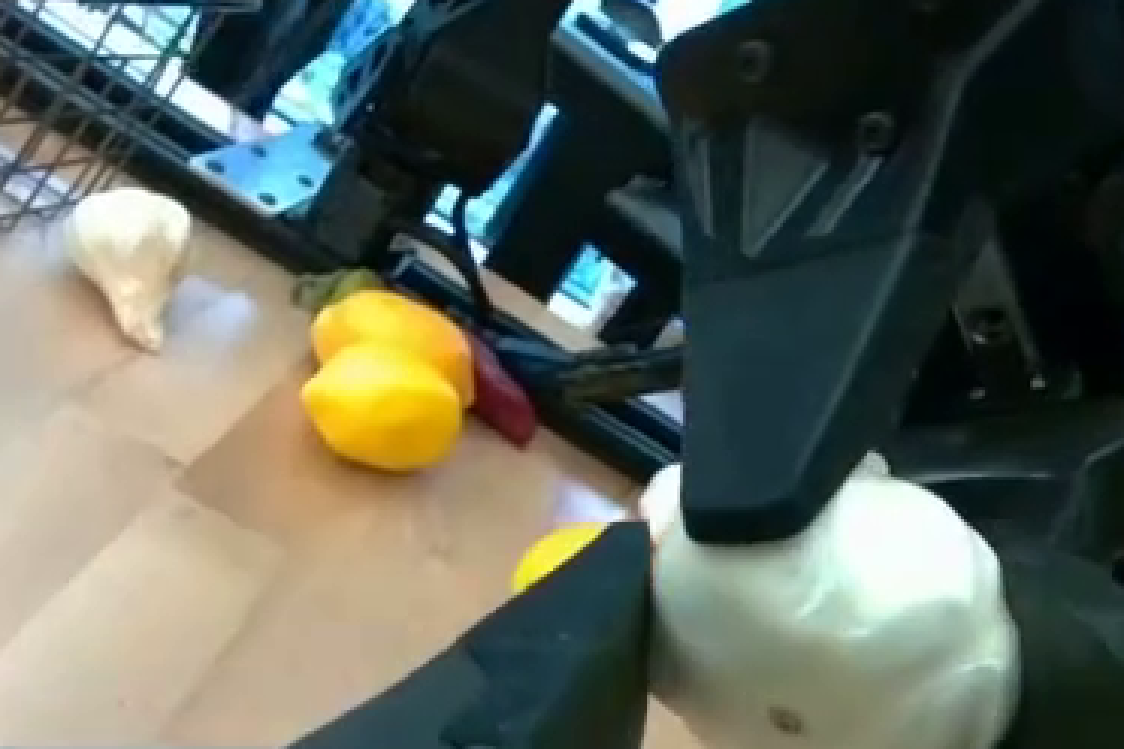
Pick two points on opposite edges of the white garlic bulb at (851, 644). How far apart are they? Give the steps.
True span: about 3.4 cm
Endpoints: (654, 653), (1016, 637)
Apparent span = sqrt((1016 - 654)^2 + (653 - 637)^2) = 362 px
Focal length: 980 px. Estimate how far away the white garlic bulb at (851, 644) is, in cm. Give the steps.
Distance = focal length * true span / apparent span = 980 * 3.4 / 362 = 9.2 cm
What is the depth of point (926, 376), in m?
0.168
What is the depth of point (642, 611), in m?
0.093
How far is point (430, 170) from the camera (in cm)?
52.3
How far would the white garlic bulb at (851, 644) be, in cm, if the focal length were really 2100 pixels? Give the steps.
Distance = focal length * true span / apparent span = 2100 * 3.4 / 362 = 19.7 cm
